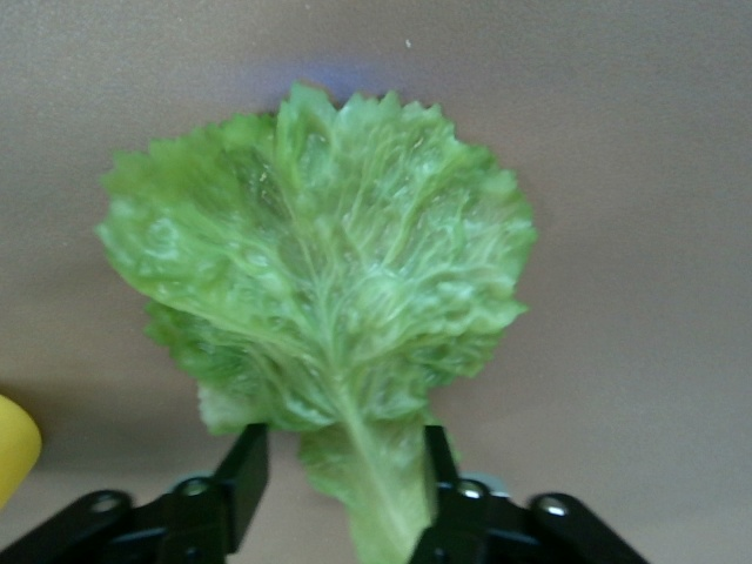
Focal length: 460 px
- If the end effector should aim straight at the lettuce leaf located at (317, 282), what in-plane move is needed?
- 1 cm left / 6 cm up.
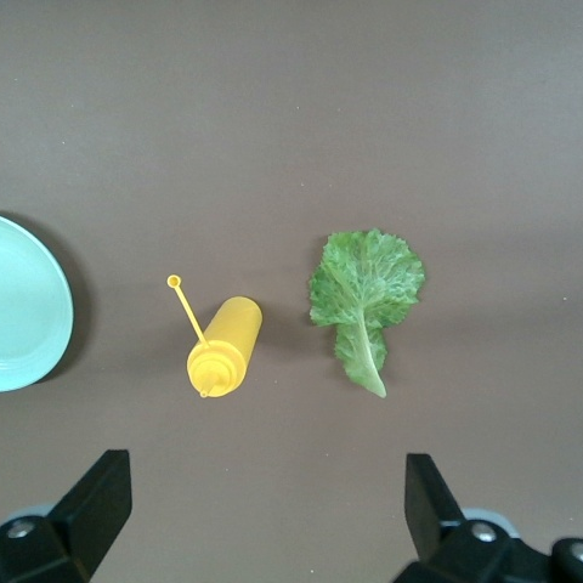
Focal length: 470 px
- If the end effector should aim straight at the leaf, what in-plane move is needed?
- 8 cm right / 2 cm up.
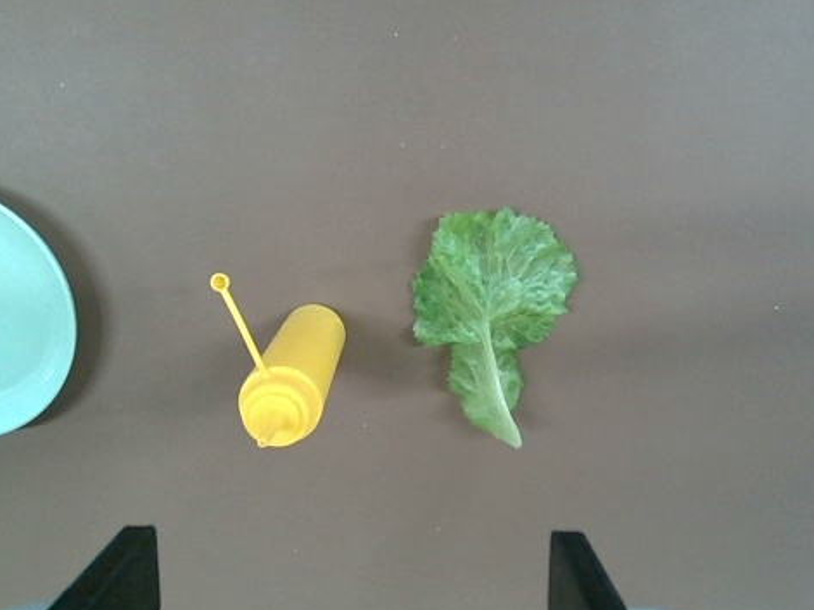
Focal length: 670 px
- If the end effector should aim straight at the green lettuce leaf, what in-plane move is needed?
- 8 cm right / 2 cm up.
